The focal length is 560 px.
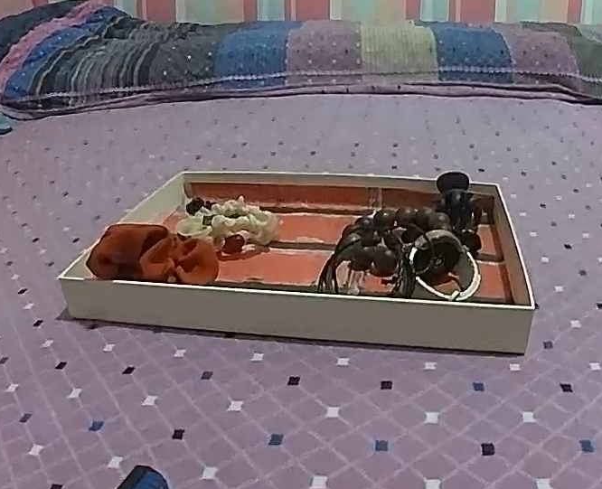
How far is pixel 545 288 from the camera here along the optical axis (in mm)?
399

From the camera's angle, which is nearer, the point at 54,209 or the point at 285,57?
the point at 54,209

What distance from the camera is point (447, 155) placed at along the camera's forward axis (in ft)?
2.343

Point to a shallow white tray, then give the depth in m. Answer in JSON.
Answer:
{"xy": [296, 321], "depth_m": 0.354}

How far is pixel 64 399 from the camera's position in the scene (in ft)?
1.023

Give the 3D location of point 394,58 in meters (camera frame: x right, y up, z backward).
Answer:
(0.192, 0.411, -1.166)

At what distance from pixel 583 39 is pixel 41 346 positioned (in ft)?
4.525

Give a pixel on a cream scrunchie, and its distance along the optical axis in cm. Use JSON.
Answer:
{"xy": [228, 219], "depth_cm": 46.3}

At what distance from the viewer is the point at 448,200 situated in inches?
19.52

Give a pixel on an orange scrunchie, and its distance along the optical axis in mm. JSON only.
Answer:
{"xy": [155, 255], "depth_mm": 375}

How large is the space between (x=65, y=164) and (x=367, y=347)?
66.3 cm

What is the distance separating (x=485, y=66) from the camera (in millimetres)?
1139

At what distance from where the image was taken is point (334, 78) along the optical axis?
1.175m

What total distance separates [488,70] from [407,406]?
1.031m

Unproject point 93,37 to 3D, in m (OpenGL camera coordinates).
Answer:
(-0.637, 0.628, -1.526)

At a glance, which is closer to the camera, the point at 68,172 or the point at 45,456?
the point at 45,456

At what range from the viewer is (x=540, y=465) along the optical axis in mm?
239

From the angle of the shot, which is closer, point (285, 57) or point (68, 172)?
point (68, 172)

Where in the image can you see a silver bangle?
[454, 271]

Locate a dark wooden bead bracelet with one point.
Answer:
(386, 239)

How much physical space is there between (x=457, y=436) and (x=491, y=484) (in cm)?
3.6

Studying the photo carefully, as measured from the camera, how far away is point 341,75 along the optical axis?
117.4 centimetres
